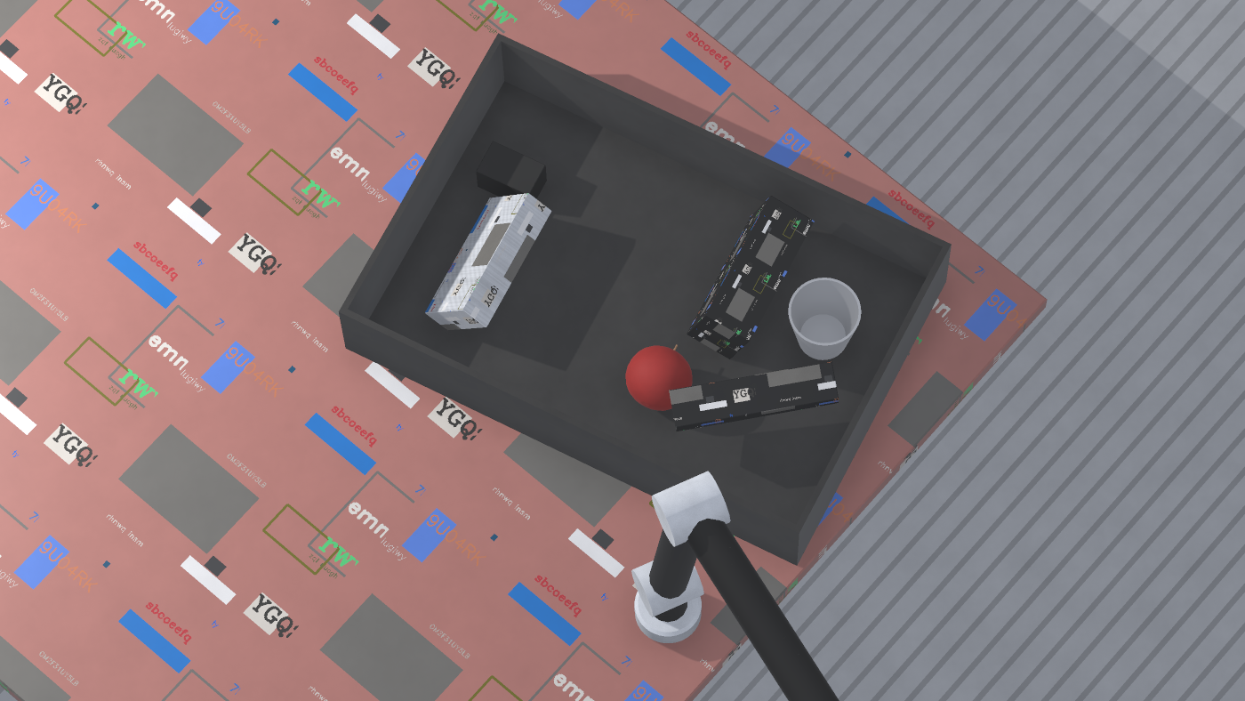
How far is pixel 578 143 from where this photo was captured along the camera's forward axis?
5635 millimetres

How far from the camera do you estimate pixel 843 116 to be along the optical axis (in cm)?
633.6

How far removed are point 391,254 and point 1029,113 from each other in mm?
1177

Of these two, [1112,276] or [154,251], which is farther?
[1112,276]

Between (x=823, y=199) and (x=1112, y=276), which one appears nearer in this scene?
(x=823, y=199)

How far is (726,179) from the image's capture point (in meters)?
5.598

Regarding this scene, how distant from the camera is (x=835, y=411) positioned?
5509 mm

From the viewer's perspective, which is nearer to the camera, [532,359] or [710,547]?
[710,547]

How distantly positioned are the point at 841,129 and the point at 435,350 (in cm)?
98.9

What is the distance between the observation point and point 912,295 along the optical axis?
5.560 metres

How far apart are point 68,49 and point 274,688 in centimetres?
85.7

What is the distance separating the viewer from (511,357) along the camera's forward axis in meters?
5.539

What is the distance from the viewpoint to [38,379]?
5.540 meters

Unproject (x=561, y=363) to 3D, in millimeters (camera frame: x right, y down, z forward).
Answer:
(-72, 15, 5535)

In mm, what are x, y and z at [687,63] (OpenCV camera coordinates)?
(80, -349, 5674)

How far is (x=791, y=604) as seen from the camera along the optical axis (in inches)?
239.79

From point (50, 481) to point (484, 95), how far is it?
694 mm
